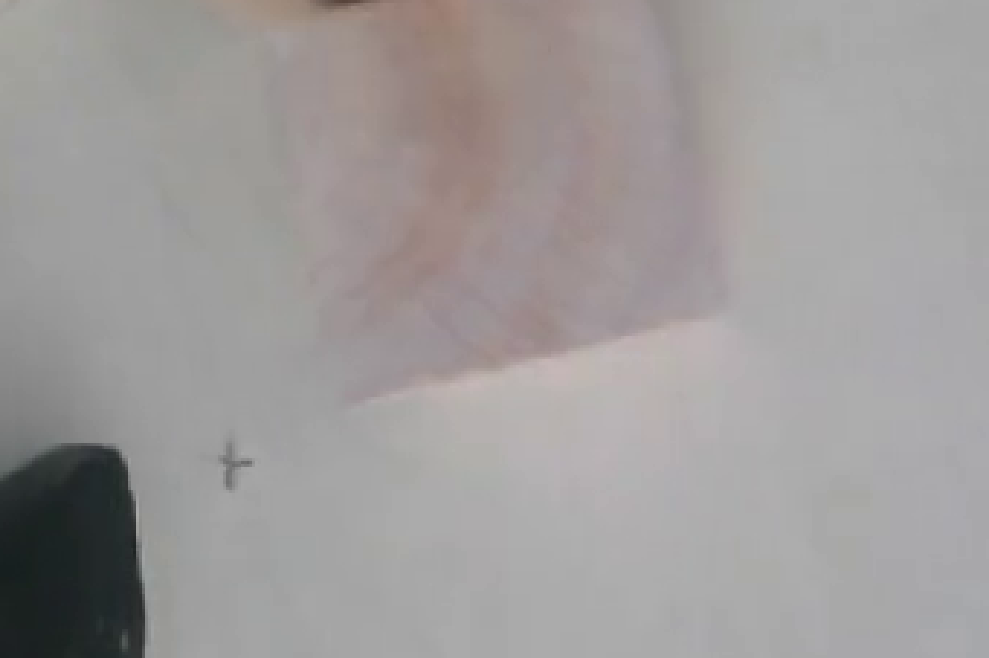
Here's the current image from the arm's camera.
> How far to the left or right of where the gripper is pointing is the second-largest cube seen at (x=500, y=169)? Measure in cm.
2.7 cm to the left
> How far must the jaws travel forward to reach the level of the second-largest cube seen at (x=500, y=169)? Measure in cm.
10.4 cm
